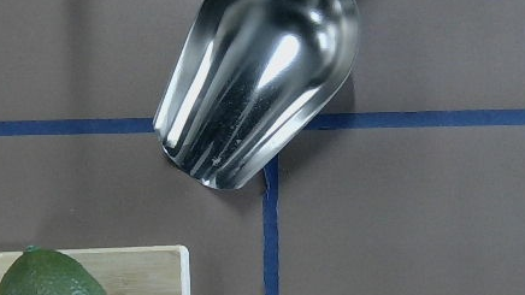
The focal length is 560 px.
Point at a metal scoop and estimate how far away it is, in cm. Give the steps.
Position in the image: (270, 49)
Edge pixels: (199, 11), (346, 77)
Apparent span = √((346 − 199)² + (77 − 11)²) = 161 px
Actual span ≈ 9.6 cm
Distance from the camera = focal length × actual span / apparent span = 560 × 9.6 / 161 = 33.4 cm
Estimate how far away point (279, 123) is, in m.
0.340
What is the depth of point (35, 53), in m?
0.381
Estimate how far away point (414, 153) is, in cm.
35.7
